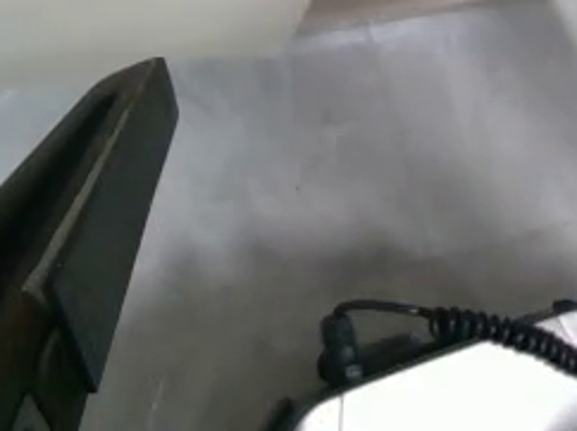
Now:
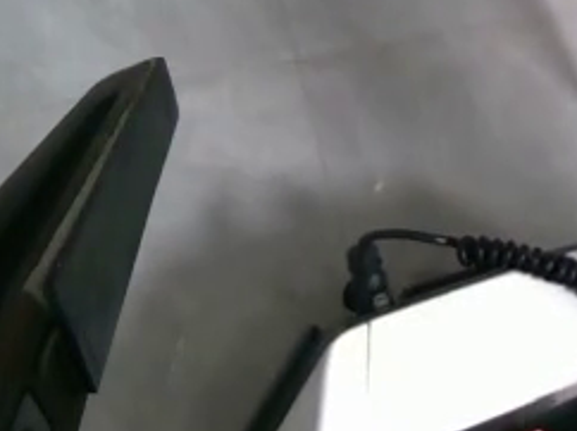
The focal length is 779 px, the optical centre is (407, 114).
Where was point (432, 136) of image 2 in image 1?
hidden
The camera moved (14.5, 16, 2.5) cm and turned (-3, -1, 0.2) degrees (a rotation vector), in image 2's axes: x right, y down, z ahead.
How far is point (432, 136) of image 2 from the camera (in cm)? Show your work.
Same point in image 1: hidden, so can't triangulate
Estimated depth ~ 78.9 cm
